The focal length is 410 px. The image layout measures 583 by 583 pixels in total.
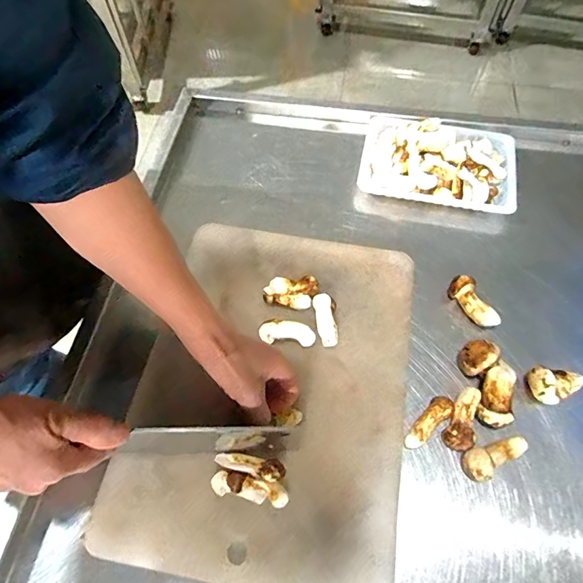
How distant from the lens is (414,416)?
431 millimetres

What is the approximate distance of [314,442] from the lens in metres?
0.42

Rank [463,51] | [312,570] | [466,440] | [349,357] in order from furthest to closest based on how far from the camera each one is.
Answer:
[463,51], [349,357], [466,440], [312,570]

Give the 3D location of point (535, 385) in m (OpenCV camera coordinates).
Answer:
(0.256, 0.099, 0.425)

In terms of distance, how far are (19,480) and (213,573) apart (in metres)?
0.19

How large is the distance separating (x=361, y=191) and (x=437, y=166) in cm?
10.4

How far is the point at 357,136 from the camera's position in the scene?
62.1cm

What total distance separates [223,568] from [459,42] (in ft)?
5.76

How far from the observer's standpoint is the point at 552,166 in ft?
2.08

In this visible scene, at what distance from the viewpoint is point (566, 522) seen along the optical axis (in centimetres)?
39.7

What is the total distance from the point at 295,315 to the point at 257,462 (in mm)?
168

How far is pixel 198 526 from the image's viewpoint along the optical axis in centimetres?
38.3

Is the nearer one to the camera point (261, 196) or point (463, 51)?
point (261, 196)

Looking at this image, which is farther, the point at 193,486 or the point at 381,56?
the point at 381,56

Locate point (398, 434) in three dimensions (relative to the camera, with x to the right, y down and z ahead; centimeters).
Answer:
(11.1, 14.9, 42.2)

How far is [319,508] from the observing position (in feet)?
1.28

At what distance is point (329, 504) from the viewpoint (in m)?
0.39

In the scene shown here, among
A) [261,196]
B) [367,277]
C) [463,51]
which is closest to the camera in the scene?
[367,277]

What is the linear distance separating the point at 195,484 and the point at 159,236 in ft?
0.81

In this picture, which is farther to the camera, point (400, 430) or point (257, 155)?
point (257, 155)

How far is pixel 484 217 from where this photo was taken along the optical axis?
56.7 centimetres

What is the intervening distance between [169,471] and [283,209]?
1.177ft

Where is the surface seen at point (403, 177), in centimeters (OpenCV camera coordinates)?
(15.3, -15.6, 55.2)
